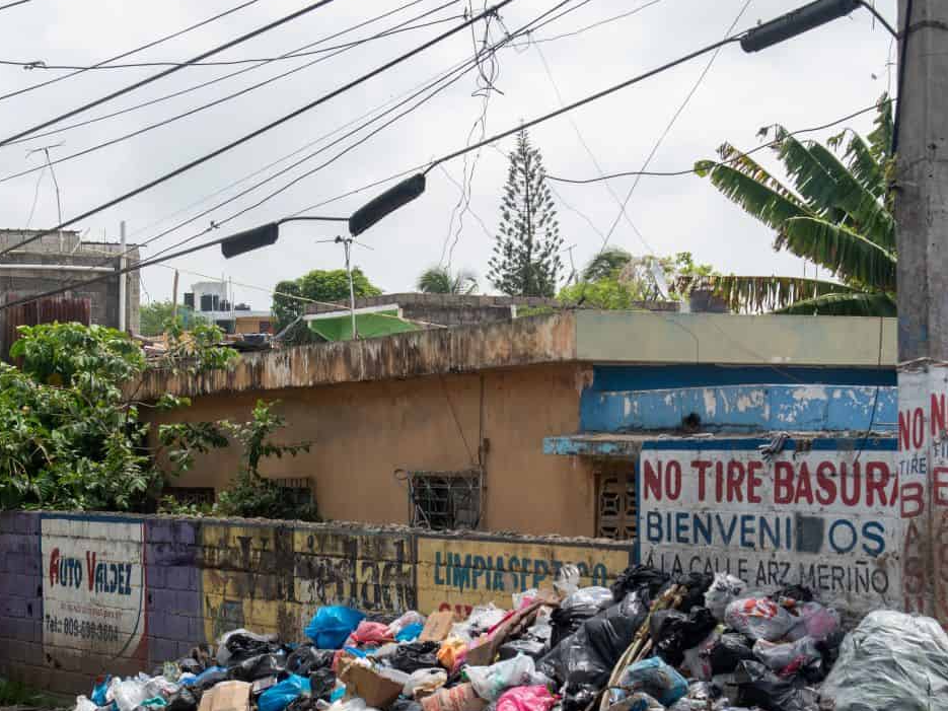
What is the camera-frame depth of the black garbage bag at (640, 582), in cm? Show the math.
Opposite edges: (612, 583), (669, 583)
True span parallel to the image plane ~ 36.8 cm
Span in the image = 669 - 612 = 57 px
Focal length ~ 1620 px
Distance from the camera = focal length * true span / span in the image = 1620 * 36.8 / 57 = 1045.9 cm
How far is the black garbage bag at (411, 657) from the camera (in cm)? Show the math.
Opposite edges: (383, 656), (439, 647)
True span parallel to the image plane ~ 38.7 cm
Span in the image = sqrt((439 - 383)**2 + (656 - 647)**2) = 57 px
Distance from the camera = focal length * true span / span in the image = 1620 * 38.7 / 57 = 1099.9 cm
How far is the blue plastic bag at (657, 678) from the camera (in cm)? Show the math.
Opposite edges: (627, 667), (687, 691)
True span parallel to the image plane ~ 36.1 cm
Span in the image = sqrt((687 - 627)**2 + (691 - 667)**2) = 65 px
Distance from the camera = focal length * true span / span in the image = 1620 * 36.1 / 65 = 899.7 cm
